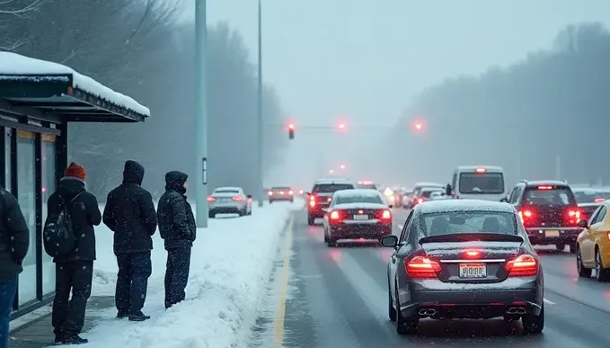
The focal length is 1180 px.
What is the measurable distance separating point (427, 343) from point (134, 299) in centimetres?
371

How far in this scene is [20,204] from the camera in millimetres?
13974

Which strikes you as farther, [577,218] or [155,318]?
[577,218]

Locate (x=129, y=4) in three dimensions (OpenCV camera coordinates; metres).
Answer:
(-7.48, -7.25, 50.55)

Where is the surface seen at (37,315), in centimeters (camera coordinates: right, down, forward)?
(-350, 184, 1547)

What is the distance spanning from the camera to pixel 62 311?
490 inches

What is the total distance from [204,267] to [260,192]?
51.8 meters

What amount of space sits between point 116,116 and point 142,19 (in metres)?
29.5

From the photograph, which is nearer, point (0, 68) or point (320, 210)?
point (0, 68)

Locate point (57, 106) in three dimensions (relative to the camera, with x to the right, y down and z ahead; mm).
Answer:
(-2894, -789, 13885)

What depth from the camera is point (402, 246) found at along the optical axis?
47.9 feet

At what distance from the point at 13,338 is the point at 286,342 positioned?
3.00 m

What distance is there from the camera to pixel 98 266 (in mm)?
22387

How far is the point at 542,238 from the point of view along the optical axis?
97.6 feet

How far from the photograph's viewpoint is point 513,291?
1313 cm

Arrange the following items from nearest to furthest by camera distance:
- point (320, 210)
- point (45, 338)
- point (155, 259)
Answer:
point (45, 338) → point (155, 259) → point (320, 210)

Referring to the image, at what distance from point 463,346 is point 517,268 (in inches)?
46.2

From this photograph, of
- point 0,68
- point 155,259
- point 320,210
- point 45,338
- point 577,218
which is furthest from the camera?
point 320,210

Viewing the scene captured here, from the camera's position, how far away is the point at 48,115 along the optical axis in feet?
49.3

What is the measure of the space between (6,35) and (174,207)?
19343 mm

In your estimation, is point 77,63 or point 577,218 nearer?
point 577,218

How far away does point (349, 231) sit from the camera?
34.0 m

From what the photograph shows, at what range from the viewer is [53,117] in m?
15.3
